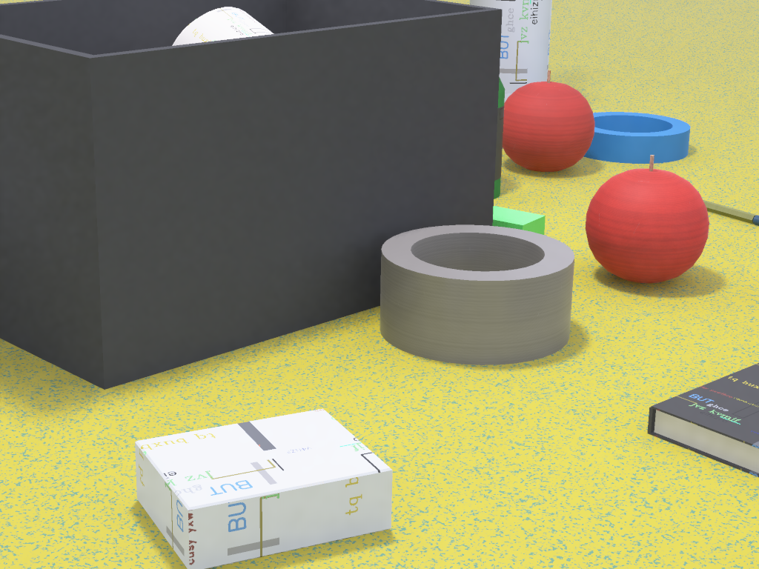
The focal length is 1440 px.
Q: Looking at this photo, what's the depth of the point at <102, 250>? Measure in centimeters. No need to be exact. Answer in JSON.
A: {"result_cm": 71}
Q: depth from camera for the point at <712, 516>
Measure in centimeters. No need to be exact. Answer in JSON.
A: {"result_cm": 61}
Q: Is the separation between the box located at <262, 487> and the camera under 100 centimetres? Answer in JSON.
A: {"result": true}
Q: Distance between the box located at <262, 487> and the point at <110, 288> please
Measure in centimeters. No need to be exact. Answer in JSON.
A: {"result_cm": 19}
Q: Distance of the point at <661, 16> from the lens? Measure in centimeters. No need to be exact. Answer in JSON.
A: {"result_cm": 217}
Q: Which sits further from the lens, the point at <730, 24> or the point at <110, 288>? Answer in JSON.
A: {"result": "point at <730, 24>"}
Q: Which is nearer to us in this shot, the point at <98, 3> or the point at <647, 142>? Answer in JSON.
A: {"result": "point at <98, 3>"}
